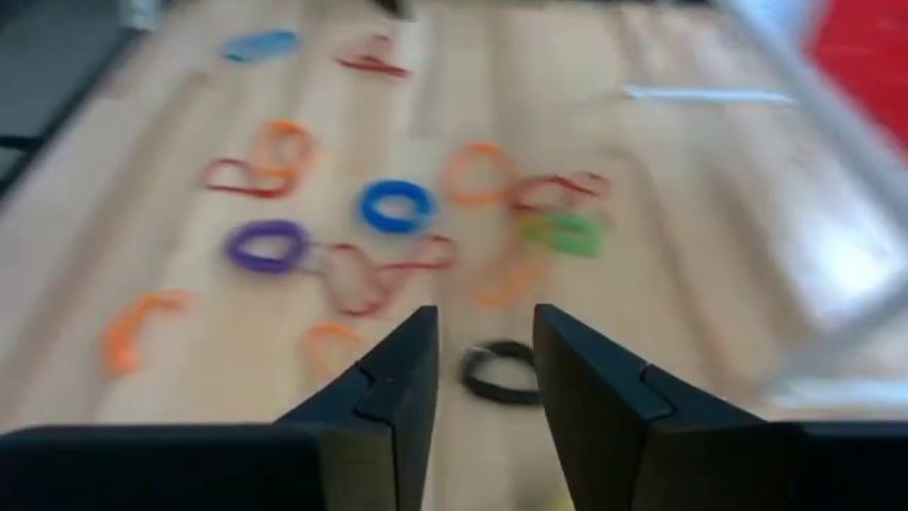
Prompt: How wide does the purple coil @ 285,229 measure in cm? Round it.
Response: Just about 5cm.

